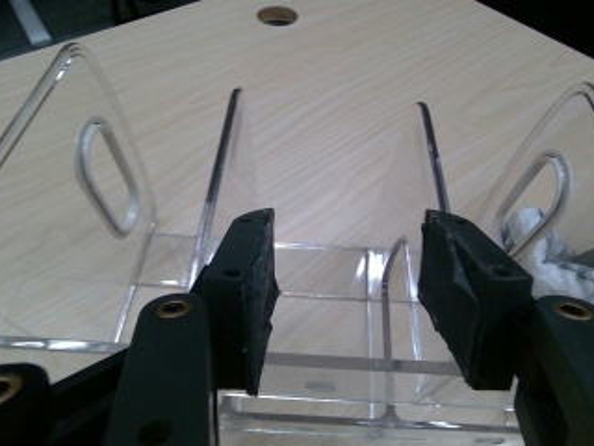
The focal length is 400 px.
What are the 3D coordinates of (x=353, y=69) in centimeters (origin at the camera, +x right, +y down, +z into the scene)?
(6.1, -16.3, 42.6)

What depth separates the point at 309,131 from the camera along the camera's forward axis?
1.208ft

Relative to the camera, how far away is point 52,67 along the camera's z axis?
176 mm

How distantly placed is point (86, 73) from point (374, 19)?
0.393 metres

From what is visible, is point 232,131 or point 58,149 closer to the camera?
point 232,131

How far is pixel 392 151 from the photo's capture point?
0.354 m

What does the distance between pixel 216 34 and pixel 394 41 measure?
0.672 ft

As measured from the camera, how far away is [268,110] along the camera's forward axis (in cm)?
38.3

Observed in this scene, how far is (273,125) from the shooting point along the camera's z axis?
1.220 feet

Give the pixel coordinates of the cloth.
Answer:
(563,268)

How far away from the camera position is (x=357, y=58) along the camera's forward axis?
43.8 cm

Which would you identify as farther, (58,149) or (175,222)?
(175,222)

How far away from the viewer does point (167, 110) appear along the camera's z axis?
0.381m

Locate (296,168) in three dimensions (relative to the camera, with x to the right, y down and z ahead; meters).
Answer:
(0.000, -0.046, 0.341)

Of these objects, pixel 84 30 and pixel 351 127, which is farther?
pixel 84 30

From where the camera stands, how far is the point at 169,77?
0.411 metres

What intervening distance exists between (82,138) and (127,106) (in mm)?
207

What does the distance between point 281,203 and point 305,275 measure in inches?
2.64
